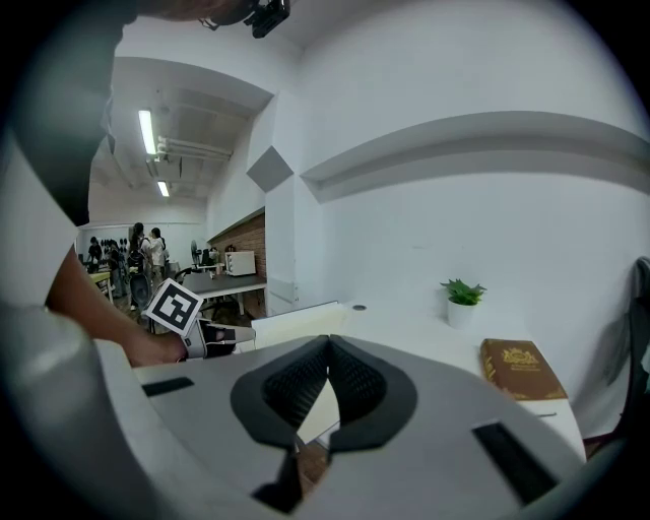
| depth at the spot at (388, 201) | 67 cm |
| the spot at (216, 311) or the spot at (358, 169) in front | the spot at (358, 169) |
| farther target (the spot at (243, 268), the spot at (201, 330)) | the spot at (243, 268) |
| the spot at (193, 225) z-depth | 397 cm |
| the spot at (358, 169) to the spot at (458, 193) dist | 51 cm |
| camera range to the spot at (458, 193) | 47 cm |
